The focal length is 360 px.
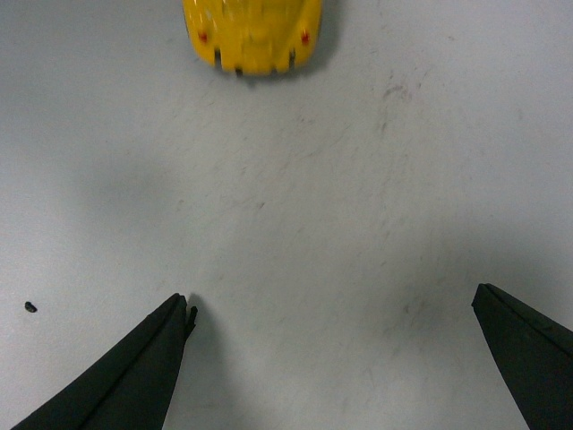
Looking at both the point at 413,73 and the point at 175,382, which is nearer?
the point at 175,382

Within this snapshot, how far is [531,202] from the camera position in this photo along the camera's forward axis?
129 millimetres

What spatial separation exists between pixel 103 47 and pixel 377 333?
0.13m

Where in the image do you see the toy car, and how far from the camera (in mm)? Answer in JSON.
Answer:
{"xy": [252, 37], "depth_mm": 110}

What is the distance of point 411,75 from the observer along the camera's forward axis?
0.441 ft

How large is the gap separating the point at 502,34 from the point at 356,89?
0.238ft

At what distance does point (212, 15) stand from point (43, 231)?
0.267 feet

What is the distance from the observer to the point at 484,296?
0.315ft

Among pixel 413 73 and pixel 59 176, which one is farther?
pixel 413 73

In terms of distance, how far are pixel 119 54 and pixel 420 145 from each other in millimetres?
109

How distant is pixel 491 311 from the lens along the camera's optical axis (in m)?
0.09

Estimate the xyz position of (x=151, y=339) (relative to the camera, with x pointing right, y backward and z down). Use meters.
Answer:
(-0.030, -0.079, 0.027)

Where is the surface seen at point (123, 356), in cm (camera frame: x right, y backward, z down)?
(-3.4, -7.4, 2.9)

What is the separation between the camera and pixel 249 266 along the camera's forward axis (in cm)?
10.9

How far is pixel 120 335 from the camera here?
0.10m

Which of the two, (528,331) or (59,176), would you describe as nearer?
(528,331)

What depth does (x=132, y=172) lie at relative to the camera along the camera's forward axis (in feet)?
0.36

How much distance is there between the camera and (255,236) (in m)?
0.11
